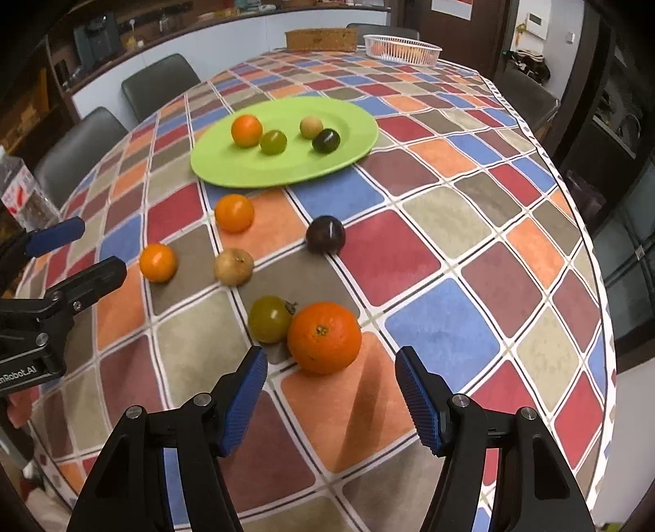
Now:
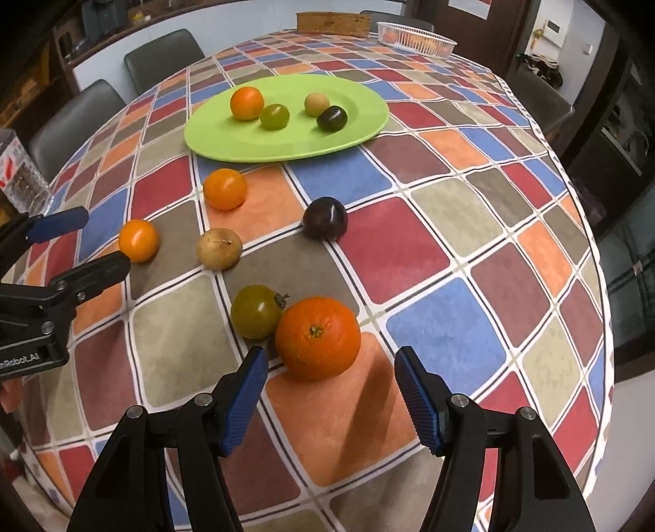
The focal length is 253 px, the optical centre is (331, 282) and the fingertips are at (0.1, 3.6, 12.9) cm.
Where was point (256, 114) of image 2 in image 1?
[256, 140]
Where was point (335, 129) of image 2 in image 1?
[330, 150]
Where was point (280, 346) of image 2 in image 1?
[292, 347]
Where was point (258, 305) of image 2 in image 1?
[271, 313]
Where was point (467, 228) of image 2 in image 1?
[457, 233]
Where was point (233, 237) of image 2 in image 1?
[245, 256]
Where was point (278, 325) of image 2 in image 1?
[289, 329]
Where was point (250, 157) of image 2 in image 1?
[254, 182]
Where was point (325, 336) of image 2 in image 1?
[329, 334]
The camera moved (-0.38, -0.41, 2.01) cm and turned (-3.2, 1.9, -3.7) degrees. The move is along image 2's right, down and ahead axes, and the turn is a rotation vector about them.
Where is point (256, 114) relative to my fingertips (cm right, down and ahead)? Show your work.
Match in image 1: (256, 140)
Lens distortion: too large to triangulate
Depth ≈ 21.4 cm
Right of the camera ≈ -7.8 cm
Down from the camera ≈ -17.5 cm
From the fingertips = (right, down, depth) - fingertips = (-7.8, -17.5, 21.4) - (0.1, 3.6, 12.9) = (-7.9, -21.1, 8.5) cm
Would the fingertips close on that exact spot? no
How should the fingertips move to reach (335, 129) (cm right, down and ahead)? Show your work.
Match in image 1: (330, 150)
Lens distortion: too large to triangulate
Depth ≈ 20.5 cm
Right of the camera ≈ 0.4 cm
Down from the camera ≈ -14.3 cm
From the fingertips = (right, down, depth) - fingertips = (0.4, -14.3, 20.5) - (0.1, 3.6, 12.9) = (0.3, -17.9, 7.6) cm
Would the fingertips close on that exact spot? no
